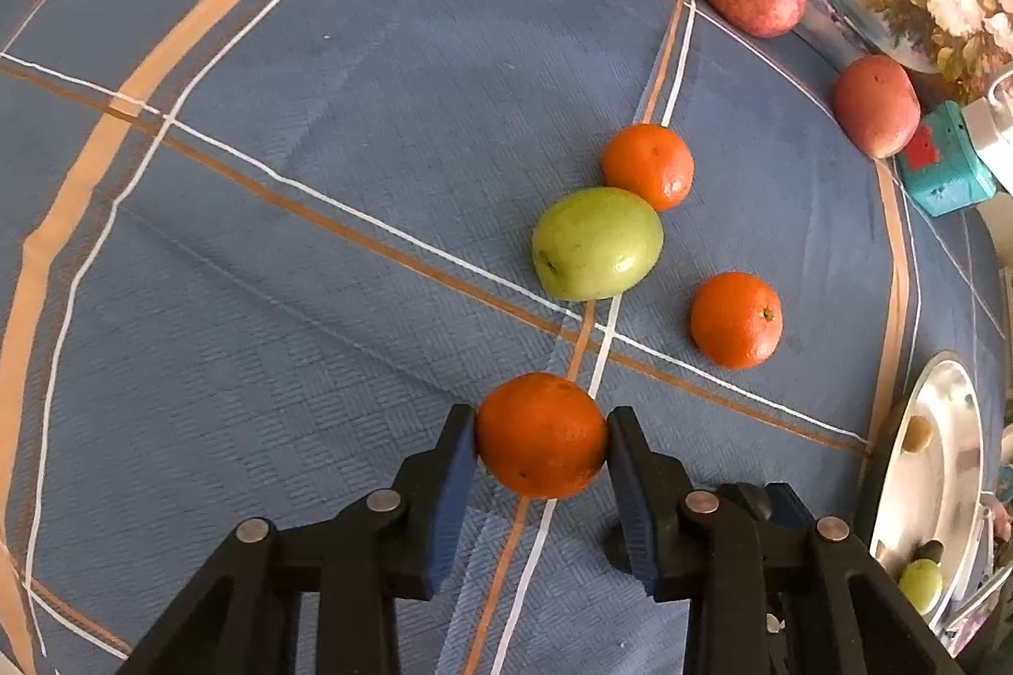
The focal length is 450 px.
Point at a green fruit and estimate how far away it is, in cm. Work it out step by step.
Position in the image: (597, 244)
Endpoints: (588, 188), (607, 299)
Size in the image = √((607 - 588)² + (299 - 188)²) = 113 px
Physical size ≈ 3.7 cm
Depth = focal length × physical size / size in the image = 450 × 3.7 / 113 = 14.7 cm
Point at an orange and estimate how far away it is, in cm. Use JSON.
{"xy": [540, 436], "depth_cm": 10.7}
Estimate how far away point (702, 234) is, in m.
0.189
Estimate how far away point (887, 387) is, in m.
0.216
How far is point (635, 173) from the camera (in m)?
0.159
